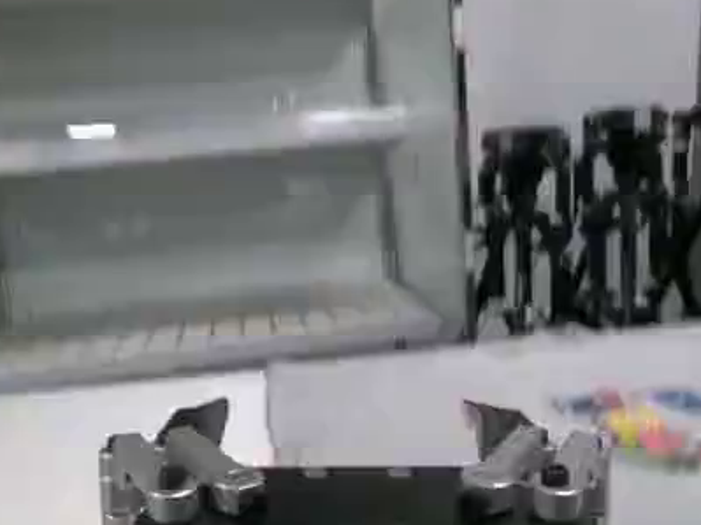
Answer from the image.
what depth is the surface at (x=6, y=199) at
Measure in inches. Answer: It's roughly 48.7 inches from the lens.
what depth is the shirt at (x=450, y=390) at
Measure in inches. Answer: It's roughly 23.1 inches from the lens.
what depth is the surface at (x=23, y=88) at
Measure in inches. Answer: It's roughly 48.9 inches from the lens.
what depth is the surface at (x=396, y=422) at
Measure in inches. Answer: It's roughly 20.8 inches from the lens.
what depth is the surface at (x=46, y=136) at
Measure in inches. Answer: It's roughly 49.6 inches from the lens.
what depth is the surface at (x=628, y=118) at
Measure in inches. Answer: It's roughly 49.8 inches from the lens.
